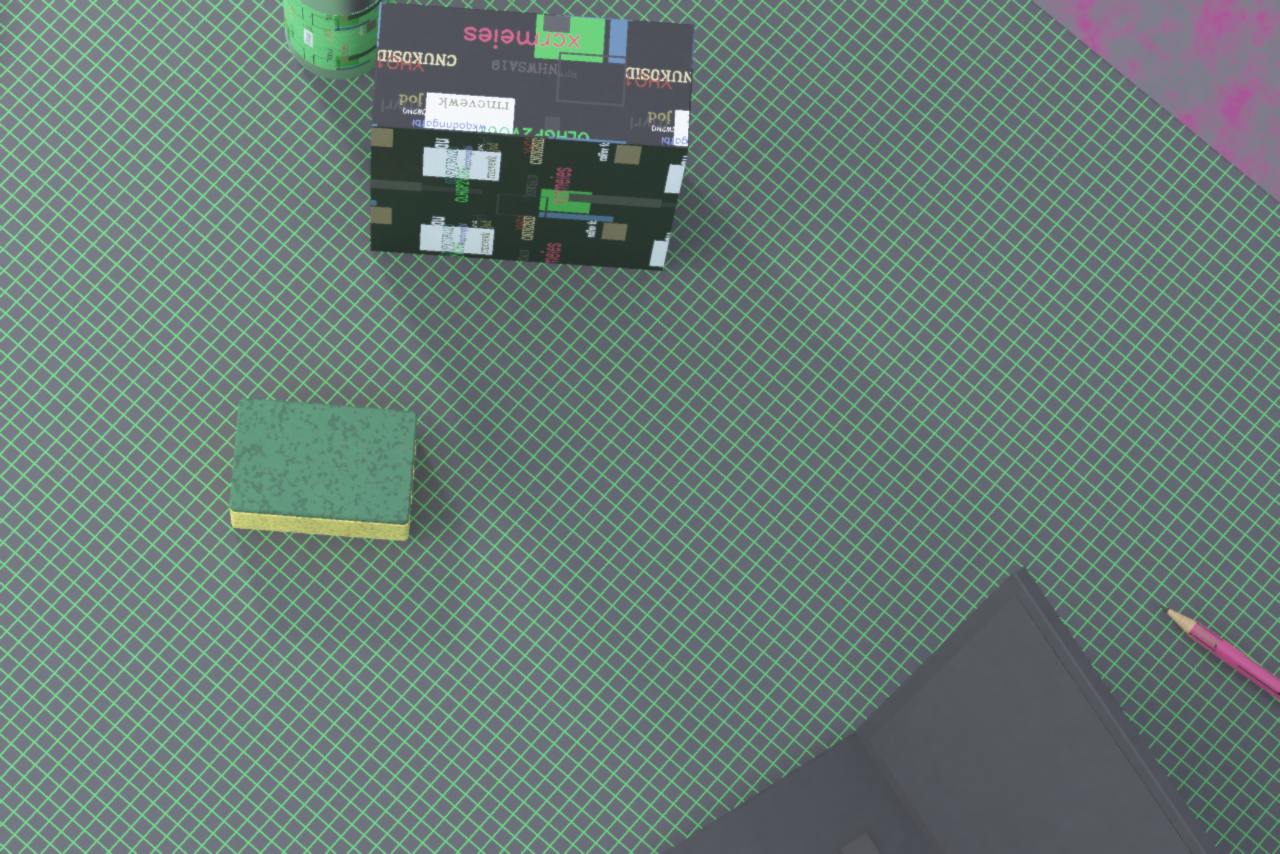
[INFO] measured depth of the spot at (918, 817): 2.28 metres
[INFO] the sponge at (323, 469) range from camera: 2.29 metres
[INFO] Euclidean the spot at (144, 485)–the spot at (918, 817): 0.44 metres
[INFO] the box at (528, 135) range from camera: 2.17 metres
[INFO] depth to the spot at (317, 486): 2.28 metres
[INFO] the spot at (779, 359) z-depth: 2.36 metres
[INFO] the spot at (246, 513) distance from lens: 2.29 metres
